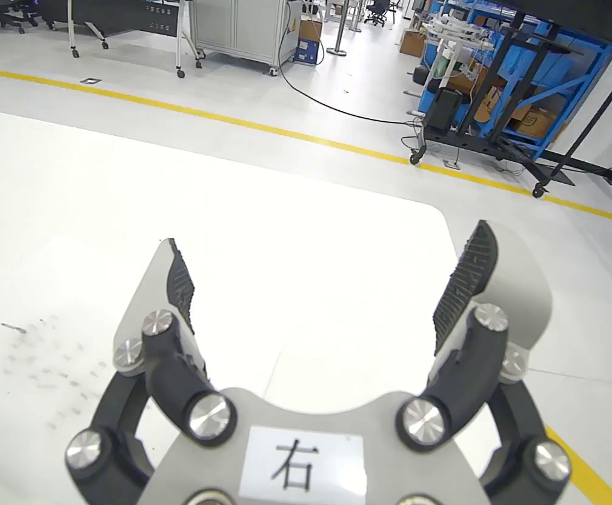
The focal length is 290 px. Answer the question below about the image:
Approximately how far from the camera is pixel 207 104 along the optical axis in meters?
2.149

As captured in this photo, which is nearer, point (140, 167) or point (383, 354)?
point (383, 354)

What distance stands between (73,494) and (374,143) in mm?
2293

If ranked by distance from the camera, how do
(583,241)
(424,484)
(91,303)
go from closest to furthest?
(424,484)
(91,303)
(583,241)

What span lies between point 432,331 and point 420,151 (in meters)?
1.995

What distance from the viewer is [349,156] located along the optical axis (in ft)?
6.359

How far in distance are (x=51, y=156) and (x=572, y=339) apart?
184.5cm

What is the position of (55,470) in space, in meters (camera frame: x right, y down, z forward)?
(-0.190, 0.167, 0.213)

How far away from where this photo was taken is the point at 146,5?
217.5 centimetres

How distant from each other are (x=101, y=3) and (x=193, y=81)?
105.8 cm

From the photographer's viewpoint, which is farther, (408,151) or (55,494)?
(408,151)

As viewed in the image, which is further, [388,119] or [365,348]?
[388,119]

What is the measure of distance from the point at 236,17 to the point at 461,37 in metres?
2.022

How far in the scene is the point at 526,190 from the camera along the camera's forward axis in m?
2.022

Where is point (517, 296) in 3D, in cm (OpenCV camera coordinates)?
(6.2, 1.3, 8.3)

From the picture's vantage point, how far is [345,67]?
338.4 cm

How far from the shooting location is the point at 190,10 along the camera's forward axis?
2.392 m

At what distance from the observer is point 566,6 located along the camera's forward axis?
4.396ft

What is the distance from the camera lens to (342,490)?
50 mm

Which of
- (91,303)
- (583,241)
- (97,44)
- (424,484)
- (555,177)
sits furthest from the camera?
(97,44)

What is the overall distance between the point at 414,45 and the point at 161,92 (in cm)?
409.2

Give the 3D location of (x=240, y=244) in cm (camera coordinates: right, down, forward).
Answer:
(-8.2, -1.3, 38.2)

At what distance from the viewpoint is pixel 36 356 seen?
0.847 ft
